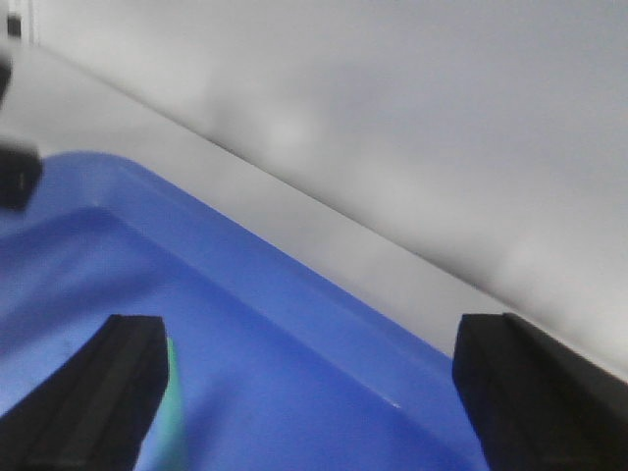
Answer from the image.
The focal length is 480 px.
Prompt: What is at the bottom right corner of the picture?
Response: It is a dark, blurred shape that appears to be one of the gripper's fingers.

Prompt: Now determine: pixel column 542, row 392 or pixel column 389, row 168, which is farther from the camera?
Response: Pixel column 389, row 168, I'd say.

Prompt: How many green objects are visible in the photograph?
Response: One green object is visible.

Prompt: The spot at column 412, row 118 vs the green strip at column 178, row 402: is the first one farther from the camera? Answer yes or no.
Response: Yes

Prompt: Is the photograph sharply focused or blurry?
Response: The photograph is blurry throughout.

